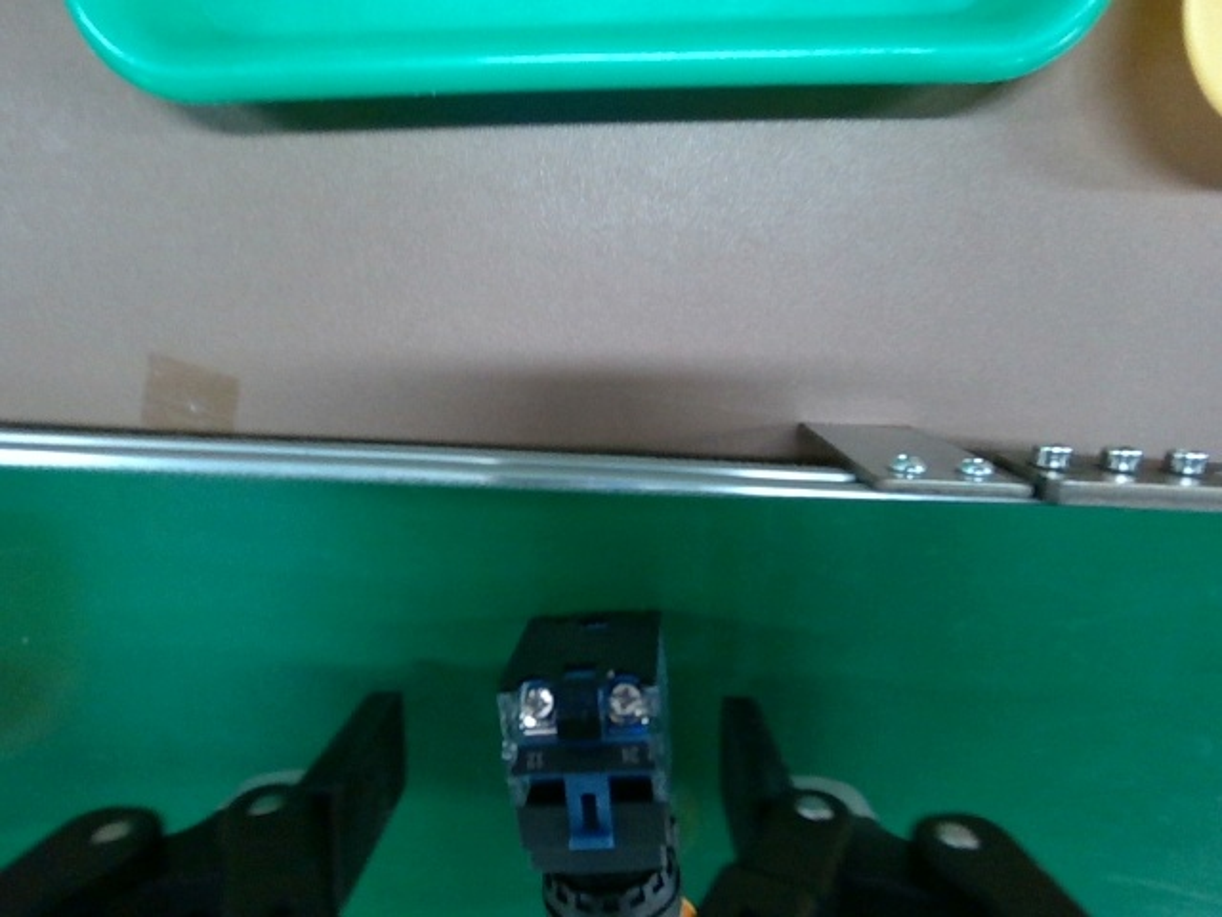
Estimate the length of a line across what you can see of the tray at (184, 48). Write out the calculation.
Physical size ≈ 23.3 cm
Opposite edges: (96, 51), (1064, 51)
Apparent size = 1064 - 96 = 968 px
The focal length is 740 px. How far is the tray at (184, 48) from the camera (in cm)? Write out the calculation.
Distance from the camera = focal length * physical size / apparent size = 740 * 23.3 / 968 = 17.8 cm
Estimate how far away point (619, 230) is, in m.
0.208
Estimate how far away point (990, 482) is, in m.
0.156
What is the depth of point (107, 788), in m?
0.177
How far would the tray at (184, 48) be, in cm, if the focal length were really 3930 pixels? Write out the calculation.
Distance from the camera = focal length * physical size / apparent size = 3930 * 23.3 / 968 = 94.6 cm
